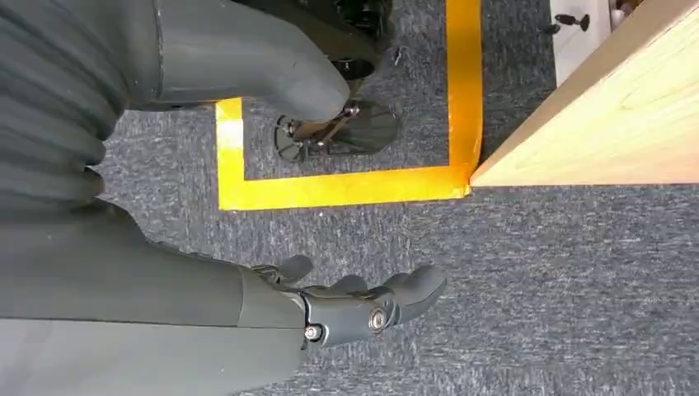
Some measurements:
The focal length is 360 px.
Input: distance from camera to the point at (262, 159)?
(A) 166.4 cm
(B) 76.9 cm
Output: (B) 76.9 cm
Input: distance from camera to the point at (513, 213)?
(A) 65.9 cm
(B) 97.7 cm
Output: (A) 65.9 cm
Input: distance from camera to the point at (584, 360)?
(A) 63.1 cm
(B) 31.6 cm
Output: (A) 63.1 cm
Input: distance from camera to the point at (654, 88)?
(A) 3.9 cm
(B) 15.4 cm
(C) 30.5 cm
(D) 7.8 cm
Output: (B) 15.4 cm
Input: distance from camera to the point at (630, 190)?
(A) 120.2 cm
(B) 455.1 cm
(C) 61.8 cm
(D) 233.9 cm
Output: (C) 61.8 cm
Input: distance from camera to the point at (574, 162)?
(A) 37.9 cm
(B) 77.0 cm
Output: (A) 37.9 cm
